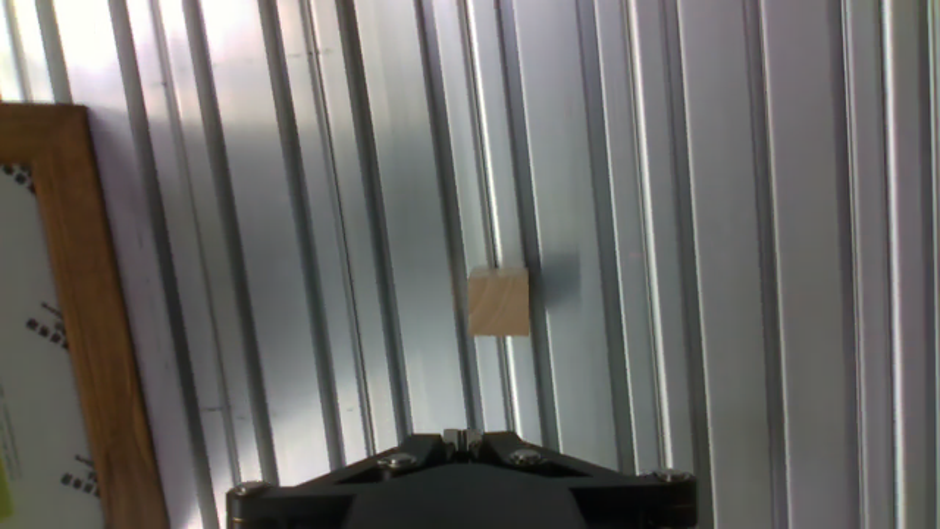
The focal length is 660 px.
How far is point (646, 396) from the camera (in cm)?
35.6
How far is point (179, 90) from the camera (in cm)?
35.3
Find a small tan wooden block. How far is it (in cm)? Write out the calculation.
Location: (497, 287)
Edge pixels: (499, 269), (499, 335)
Size in pixels = 335 − 269 = 66 px
True size ≈ 3.3 cm
Distance = focal length × true size ÷ size in pixels = 660 × 3.3 ÷ 66 = 33.0 cm
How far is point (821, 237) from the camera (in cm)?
33.5
